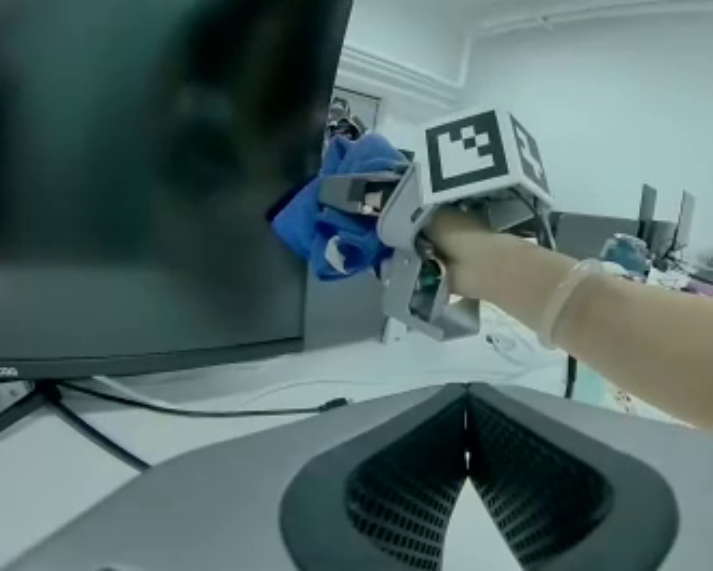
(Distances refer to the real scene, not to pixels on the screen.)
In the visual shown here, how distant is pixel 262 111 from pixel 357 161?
0.308 ft

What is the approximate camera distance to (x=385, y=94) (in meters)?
3.47

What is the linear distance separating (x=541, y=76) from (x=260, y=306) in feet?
11.43

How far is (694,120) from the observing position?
1394mm

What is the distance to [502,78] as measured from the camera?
2821 millimetres

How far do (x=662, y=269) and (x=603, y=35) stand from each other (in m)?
2.37

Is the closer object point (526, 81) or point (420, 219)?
point (420, 219)

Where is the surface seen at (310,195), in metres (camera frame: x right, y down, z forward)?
(-0.045, -0.081, 0.302)

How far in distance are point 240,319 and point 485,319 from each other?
1.739 feet

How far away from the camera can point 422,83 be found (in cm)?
322.0

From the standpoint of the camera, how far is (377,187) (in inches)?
9.92

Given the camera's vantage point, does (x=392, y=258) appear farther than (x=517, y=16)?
No

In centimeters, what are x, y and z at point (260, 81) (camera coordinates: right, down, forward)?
(-9.1, -16.7, 25.4)

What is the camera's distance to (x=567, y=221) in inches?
29.57

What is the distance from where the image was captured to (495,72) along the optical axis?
2.87m

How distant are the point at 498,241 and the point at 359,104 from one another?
12.971 feet

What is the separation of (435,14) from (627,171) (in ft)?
8.96

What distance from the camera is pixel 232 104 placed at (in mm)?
254

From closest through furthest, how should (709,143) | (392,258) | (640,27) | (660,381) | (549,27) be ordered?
(660,381), (392,258), (709,143), (640,27), (549,27)

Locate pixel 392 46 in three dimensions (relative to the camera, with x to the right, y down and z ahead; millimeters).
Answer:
(228, -2472, 2886)

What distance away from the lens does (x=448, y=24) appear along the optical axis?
2.91 metres

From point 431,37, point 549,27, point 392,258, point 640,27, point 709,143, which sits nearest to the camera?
point 392,258

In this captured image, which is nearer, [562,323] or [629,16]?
[562,323]
